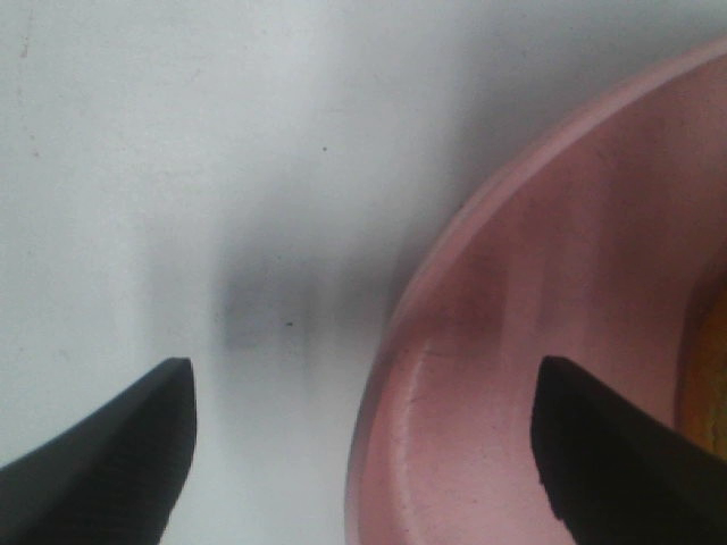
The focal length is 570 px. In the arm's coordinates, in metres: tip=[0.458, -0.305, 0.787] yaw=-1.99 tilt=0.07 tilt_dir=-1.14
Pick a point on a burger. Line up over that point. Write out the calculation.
Burger: pixel (711, 374)
Spot straight below the gripper: (357, 341)
Offset right in the image ≈ 0.082 m
Offset up in the image ≈ -0.001 m
Image right, in the arm's axes = (cos(yaw), sin(yaw)) = (cos(-1.99), sin(-1.99)) = (-0.407, -0.913)
Image up, in the arm's axes = (-sin(yaw), cos(yaw)) = (0.913, -0.407)
Move = offset right × image right + offset up × image up = 0.082 × (-0.407, -0.913) + (-0.001) × (0.913, -0.407) = (-0.034, -0.074) m
New position = tip + move = (0.458, -0.305) + (-0.034, -0.074) = (0.424, -0.379) m
Length of the move = √((-0.034)² + (-0.074)²) = 0.081 m
Lined up before moving (within 0.02 m)? 0.081 ≥ 0.02, so no
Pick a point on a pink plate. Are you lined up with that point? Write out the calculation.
Pink plate: pixel (477, 374)
Spot straight below the gripper: (357, 341)
Offset right in the image ≈ 0.029 m
Offset up in the image ≈ -0.006 m
Image right, in the arm's axes = (cos(yaw), sin(yaw)) = (cos(-1.99), sin(-1.99)) = (-0.407, -0.913)
Image up, in the arm's axes = (-sin(yaw), cos(yaw)) = (0.913, -0.407)
Move = offset right × image right + offset up × image up = 0.029 × (-0.407, -0.913) + (-0.006) × (0.913, -0.407) = (-0.017, -0.024) m
New position = tip + move = (0.458, -0.305) + (-0.017, -0.024) = (0.441, -0.329) m
Length of the move = √((-0.017)² + (-0.024)²) = 0.029 m
Lined up (within 0.02 m)? 0.029 ≥ 0.02, so no
